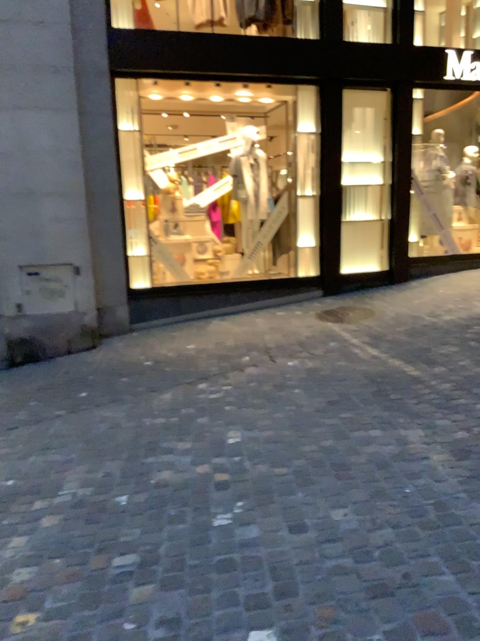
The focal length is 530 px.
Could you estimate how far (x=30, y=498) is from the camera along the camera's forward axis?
281 cm

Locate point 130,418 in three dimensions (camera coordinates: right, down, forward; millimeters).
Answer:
(-779, 748, 3824)

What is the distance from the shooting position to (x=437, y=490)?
235 cm

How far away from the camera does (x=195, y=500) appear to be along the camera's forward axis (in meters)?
2.53

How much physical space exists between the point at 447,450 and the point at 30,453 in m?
2.50

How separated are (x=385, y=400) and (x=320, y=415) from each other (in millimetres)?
465

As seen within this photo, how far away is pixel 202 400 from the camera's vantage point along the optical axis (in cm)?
400

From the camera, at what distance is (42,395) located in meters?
4.58

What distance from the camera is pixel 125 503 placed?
261 cm

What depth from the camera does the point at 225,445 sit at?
10.3 feet

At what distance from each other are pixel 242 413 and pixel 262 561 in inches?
64.3

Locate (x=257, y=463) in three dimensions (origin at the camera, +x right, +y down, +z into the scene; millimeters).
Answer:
(99, 796, 2846)

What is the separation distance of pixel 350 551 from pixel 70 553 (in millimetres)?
1159

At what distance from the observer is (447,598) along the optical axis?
1715mm

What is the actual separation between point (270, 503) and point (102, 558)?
0.75 metres

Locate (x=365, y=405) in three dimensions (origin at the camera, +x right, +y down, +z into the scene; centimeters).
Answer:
(82, 60, 347)

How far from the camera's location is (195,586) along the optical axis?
6.35 feet
